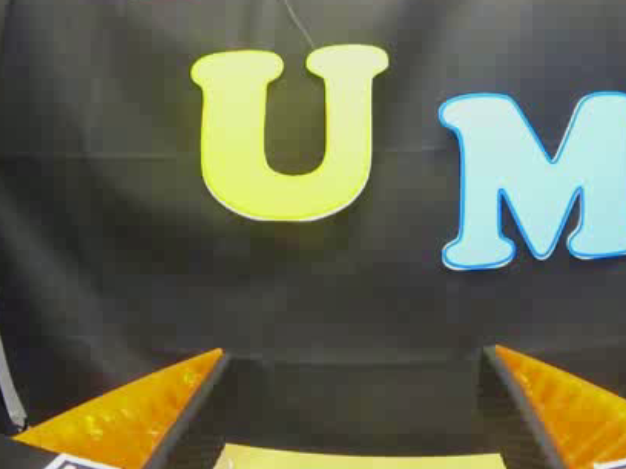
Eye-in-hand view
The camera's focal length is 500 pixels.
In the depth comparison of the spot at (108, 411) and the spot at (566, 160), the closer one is the spot at (108, 411).
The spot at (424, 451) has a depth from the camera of 746 millimeters.
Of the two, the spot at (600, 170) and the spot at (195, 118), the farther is the spot at (195, 118).
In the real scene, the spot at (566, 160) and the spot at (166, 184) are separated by 628 millimeters, point to point.
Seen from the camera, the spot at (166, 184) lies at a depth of 794 millimeters.
